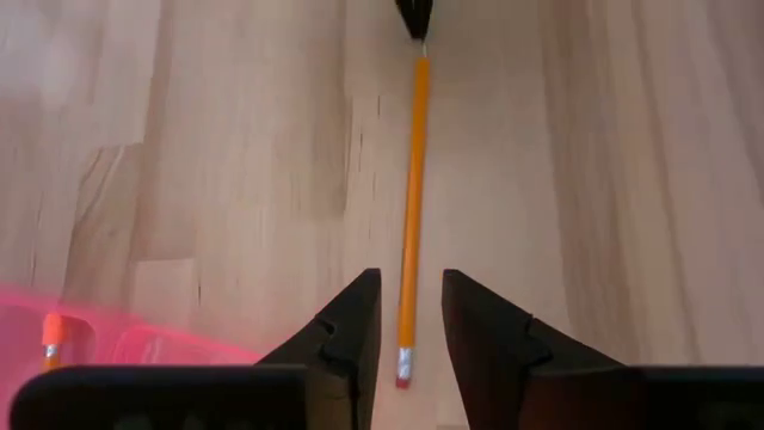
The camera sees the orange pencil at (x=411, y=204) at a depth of 20.7 centimeters.
